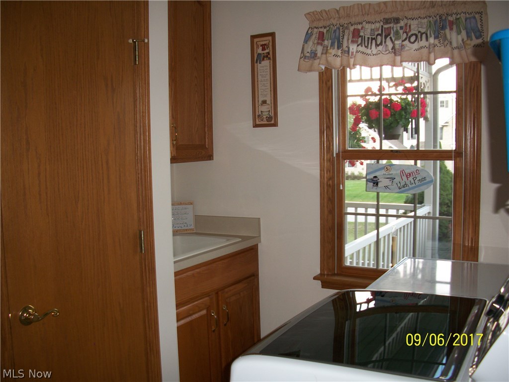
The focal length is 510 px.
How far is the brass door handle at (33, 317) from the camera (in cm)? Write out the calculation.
Edges: (19, 321), (58, 309)
Physical size ~ 13.1 cm
Apparent size = sqrt((58 - 19)**2 + (321 - 309)**2) = 41 px
Distance from the camera = focal length * physical size / apparent size = 510 * 13.1 / 41 = 163.0 cm
